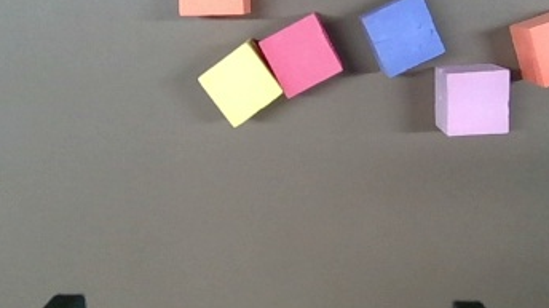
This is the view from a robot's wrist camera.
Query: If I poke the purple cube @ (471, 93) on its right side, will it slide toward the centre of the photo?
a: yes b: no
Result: a
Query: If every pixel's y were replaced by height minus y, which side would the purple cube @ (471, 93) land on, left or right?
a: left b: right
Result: b
